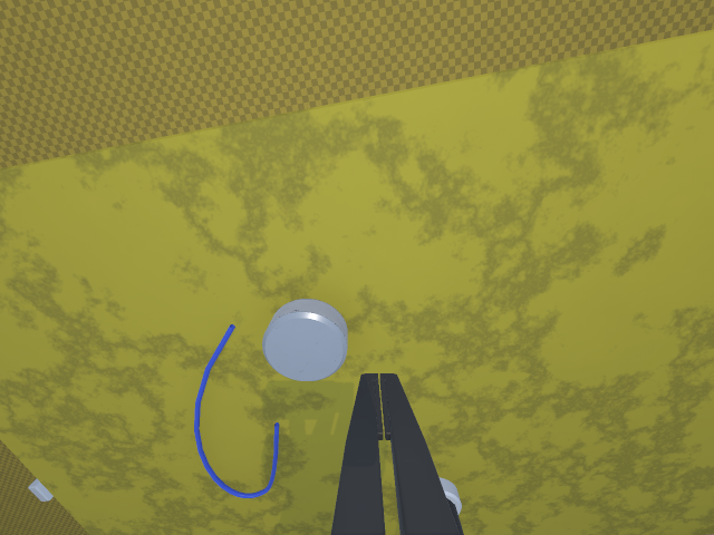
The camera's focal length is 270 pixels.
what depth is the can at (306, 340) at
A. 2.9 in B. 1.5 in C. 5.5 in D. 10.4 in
D.
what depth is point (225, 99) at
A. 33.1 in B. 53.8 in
A.
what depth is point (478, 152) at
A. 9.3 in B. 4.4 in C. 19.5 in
A.
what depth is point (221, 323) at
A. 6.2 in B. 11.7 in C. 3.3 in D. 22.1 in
B.
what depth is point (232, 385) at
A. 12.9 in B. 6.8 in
A.
